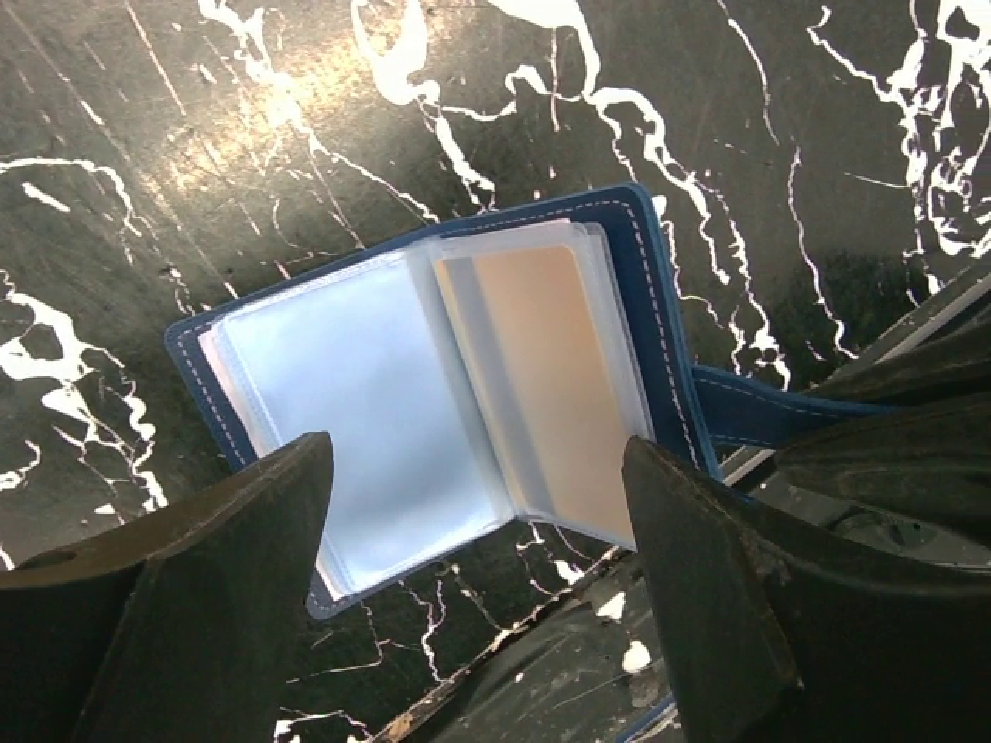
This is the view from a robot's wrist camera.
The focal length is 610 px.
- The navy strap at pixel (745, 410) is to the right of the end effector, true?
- yes
